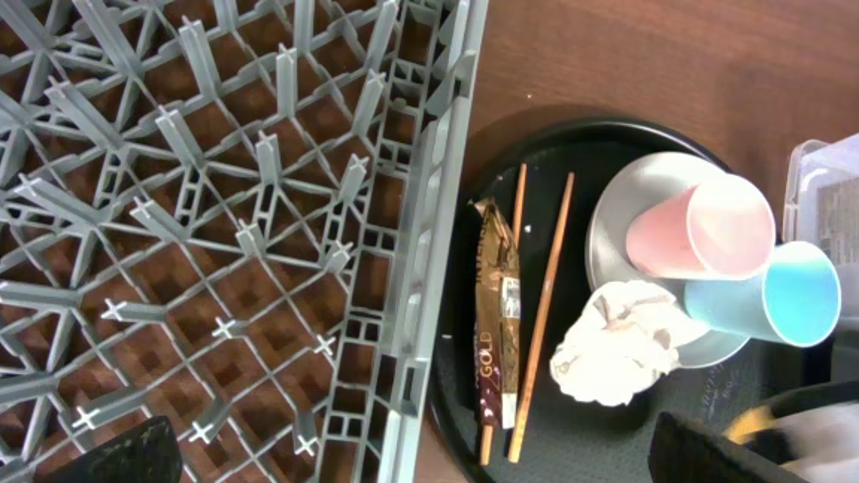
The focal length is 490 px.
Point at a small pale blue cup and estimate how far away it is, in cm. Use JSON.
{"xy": [780, 306], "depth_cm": 36.6}
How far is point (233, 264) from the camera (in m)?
0.327
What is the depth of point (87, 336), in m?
0.302
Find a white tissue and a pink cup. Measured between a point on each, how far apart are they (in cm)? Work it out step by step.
White tissue: at (615, 355), depth ≈ 35.3 cm
Pink cup: at (701, 237), depth ≈ 33.8 cm
Difference in the image plane ≈ 10.1 cm
Depth difference = 35.3 - 33.8 = 1.5 cm
Total distance = √(difference in the image plane² + depth difference²) = √(10.1² + 1.5²) = 10.2 cm
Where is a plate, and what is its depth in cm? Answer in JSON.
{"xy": [647, 181], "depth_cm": 41.6}
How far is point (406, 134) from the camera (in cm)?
37.7
